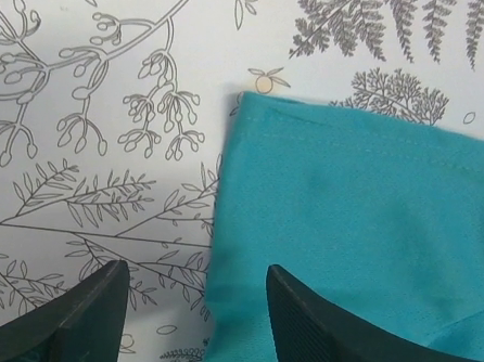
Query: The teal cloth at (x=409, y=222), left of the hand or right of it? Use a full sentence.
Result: Relative to the end effector, the teal cloth at (x=409, y=222) falls on the right.
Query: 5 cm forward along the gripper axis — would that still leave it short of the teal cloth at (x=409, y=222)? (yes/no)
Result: No.
